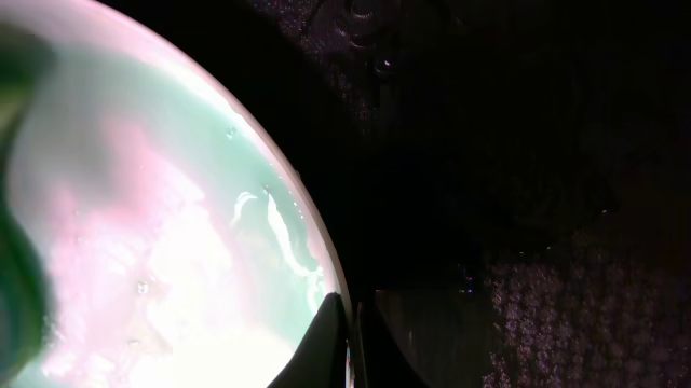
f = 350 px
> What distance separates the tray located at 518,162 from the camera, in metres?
Looks like 0.088 metres.
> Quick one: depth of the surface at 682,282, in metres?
Estimated at 0.088 metres.
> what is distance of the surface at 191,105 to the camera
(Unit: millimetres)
Its depth is about 100 millimetres.
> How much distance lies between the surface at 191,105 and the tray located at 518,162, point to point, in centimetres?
Roughly 9.0 centimetres in a straight line.
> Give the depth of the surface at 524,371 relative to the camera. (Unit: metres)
0.103 metres from the camera.
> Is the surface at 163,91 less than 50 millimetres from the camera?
no
